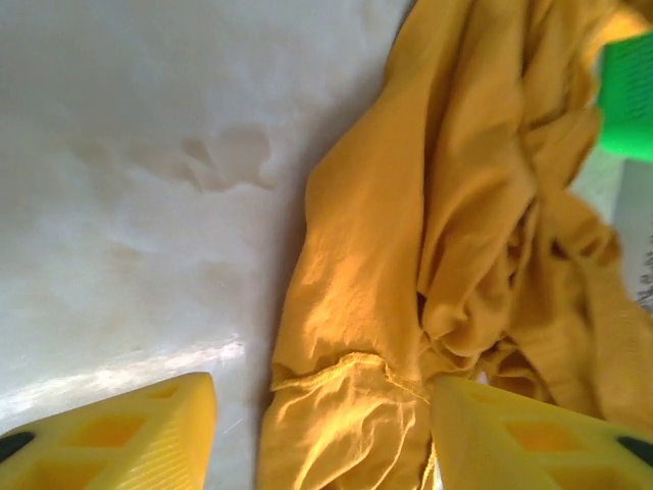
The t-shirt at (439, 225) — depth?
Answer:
approximately 22.2 centimeters
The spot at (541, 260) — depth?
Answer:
approximately 28.0 centimeters
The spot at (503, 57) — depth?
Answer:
approximately 24.0 centimeters
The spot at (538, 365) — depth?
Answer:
approximately 27.3 centimeters
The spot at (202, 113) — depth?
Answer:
approximately 15.3 centimeters
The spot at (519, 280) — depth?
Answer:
approximately 27.6 centimeters
